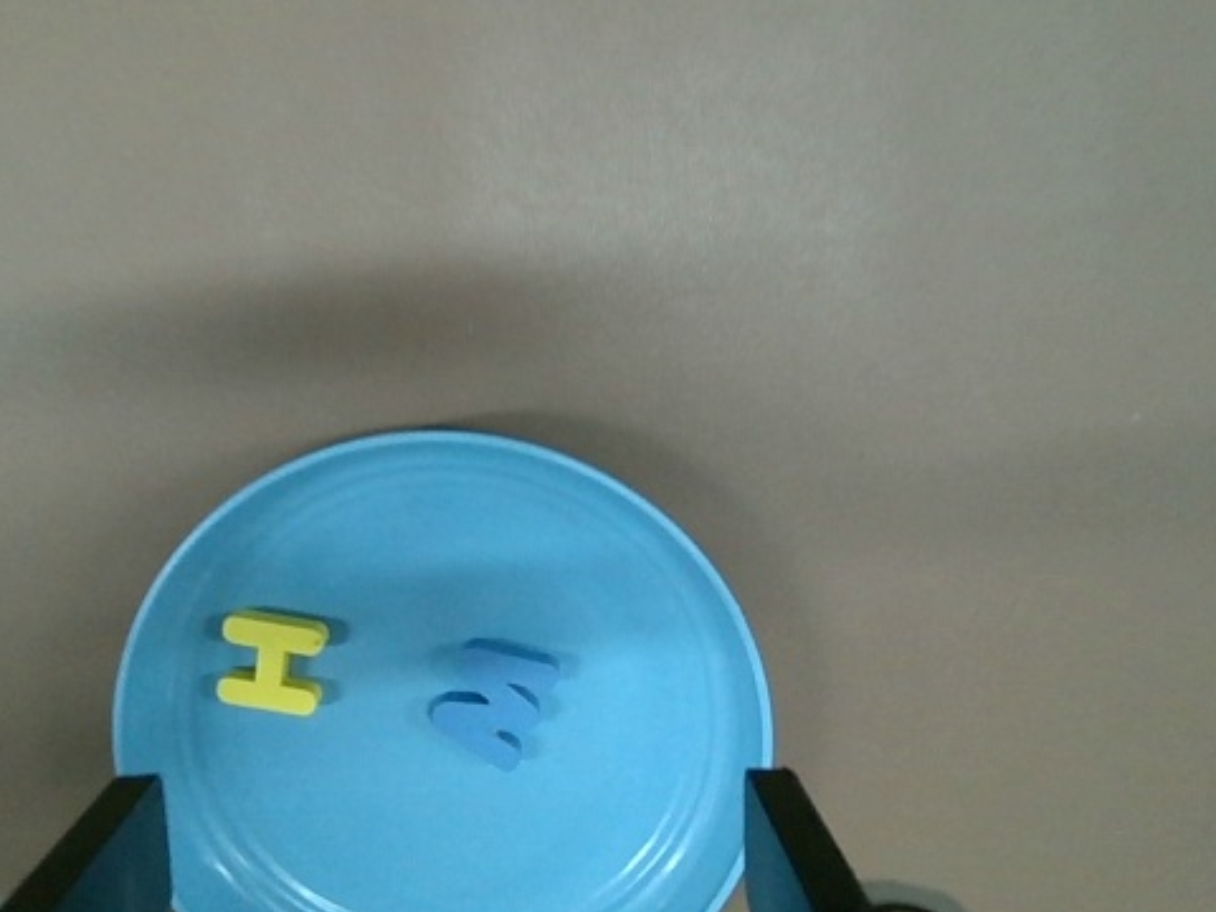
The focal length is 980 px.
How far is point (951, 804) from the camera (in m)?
0.317
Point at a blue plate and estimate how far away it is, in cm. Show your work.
Position in the image: (396, 880)
Opposite edges: (115, 730), (768, 730)
Size in the image = 768 - 115 = 653 px
True size ≈ 19.4 cm
Distance from the camera = focal length * true size / size in the image = 980 * 19.4 / 653 = 29.1 cm
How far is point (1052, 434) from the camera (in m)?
0.297
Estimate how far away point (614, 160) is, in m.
0.287
